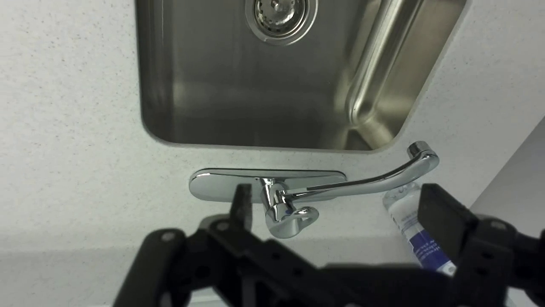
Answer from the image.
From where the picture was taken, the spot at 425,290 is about 86 mm away.
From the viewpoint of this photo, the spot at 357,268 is 97 mm away.
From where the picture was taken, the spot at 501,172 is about 609 mm away.
